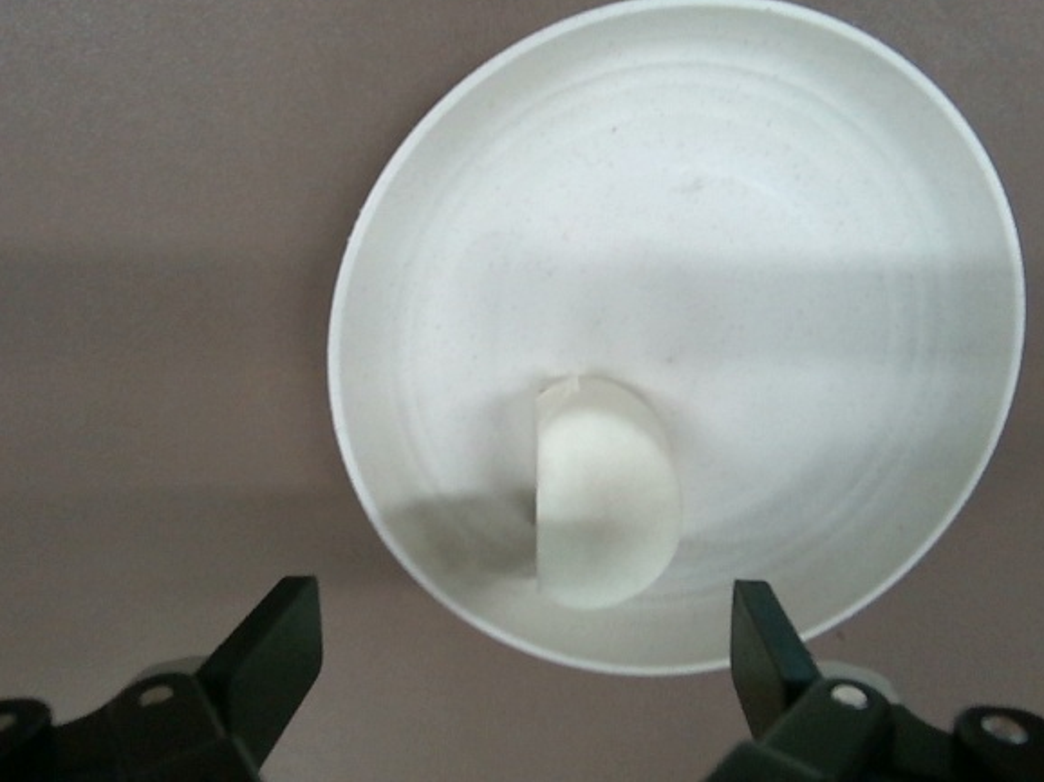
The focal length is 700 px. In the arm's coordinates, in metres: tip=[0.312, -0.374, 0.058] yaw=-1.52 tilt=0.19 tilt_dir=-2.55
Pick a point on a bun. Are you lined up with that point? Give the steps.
Bun: at (605, 512)
Going straight down, the gripper lands at: (517, 498)
Offset right in the picture ≈ 0.024 m
Offset up in the picture ≈ 0.012 m
Picture right, in the arm's axes = (cos(yaw), sin(yaw)) = (cos(-1.52), sin(-1.52)) = (0.051, -0.999)
Picture up, in the arm's axes = (-sin(yaw), cos(yaw)) = (0.999, 0.051)
Move = offset right × picture right + offset up × picture up = 0.024 × (0.051, -0.999) + 0.012 × (0.999, 0.051) = (0.013, -0.023) m
New position = tip + move = (0.312, -0.374) + (0.013, -0.023) = (0.325, -0.397) m
Length of the move = √(0.013² + (-0.023)²) = 0.026 m
Lined up (within 0.02 m)? 0.026 ≥ 0.02, so no
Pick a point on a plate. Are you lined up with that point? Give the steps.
Plate: at (799, 239)
Going straight down, the gripper lands at: (517, 498)
Offset right in the picture ≈ 0.086 m
Offset up in the picture ≈ 0.082 m
Picture right, in the arm's axes = (cos(yaw), sin(yaw)) = (cos(-1.52), sin(-1.52)) = (0.051, -0.999)
Picture up, in the arm's axes = (-sin(yaw), cos(yaw)) = (0.999, 0.051)
Move = offset right × picture right + offset up × picture up = 0.086 × (0.051, -0.999) + 0.082 × (0.999, 0.051) = (0.086, -0.082) m
New position = tip + move = (0.312, -0.374) + (0.086, -0.082) = (0.398, -0.456) m
Length of the move = √(0.086² + (-0.082)²) = 0.119 m
Lined up (within 0.02 m)? 0.119 ≥ 0.02, so no
